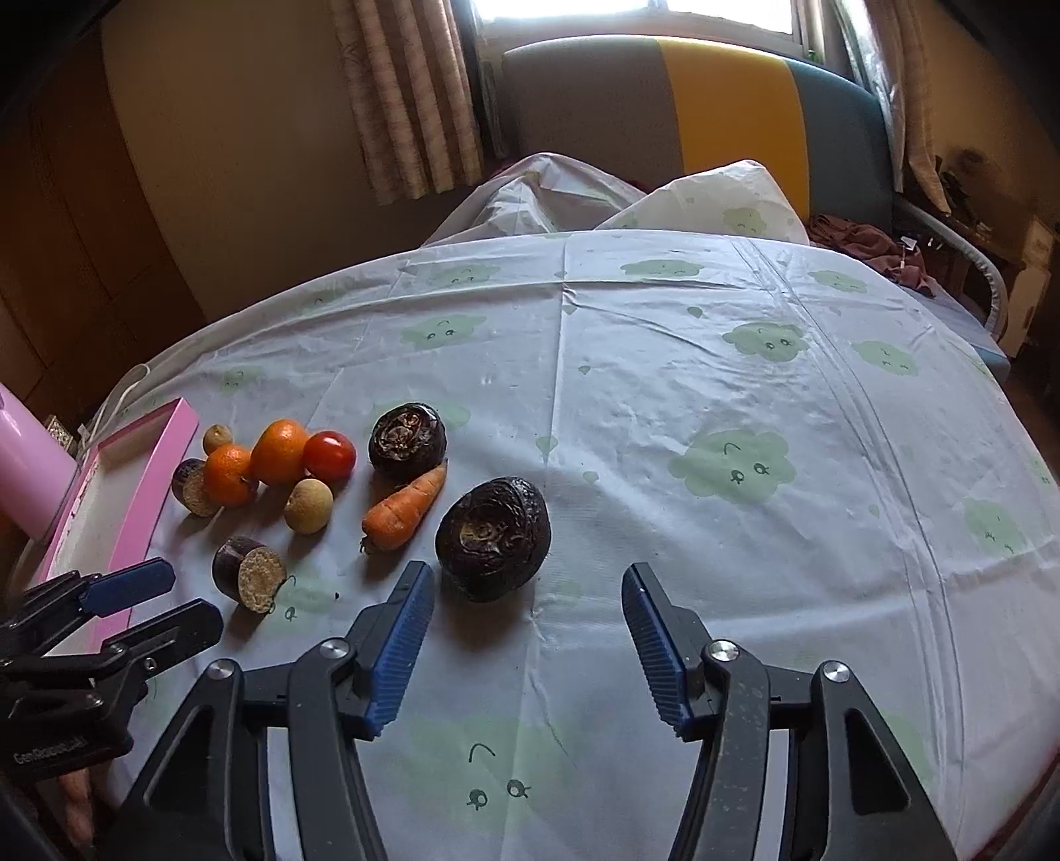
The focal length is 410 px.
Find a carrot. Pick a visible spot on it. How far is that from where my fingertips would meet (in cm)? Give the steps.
Where the fingertips would meet: pixel (530, 574), depth ≈ 12.9 cm
Carrot: pixel (391, 521), depth ≈ 16.7 cm
Forward = object depth - fingertip depth = 16.7 - 12.9 = 3.8 cm
Right of the fingertips ≈ -5.9 cm
Down from the fingertips ≈ -1.1 cm
Straight-line distance = sqrt(forward^2 + right^2 + down^2) = sqrt(3.8^2 + (-5.9)^2 + (-1.1)^2) = 7.1 cm
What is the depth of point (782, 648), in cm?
11.9
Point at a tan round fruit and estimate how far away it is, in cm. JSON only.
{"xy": [307, 512], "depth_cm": 17.7}
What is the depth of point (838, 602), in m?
0.12
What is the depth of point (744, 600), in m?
0.14
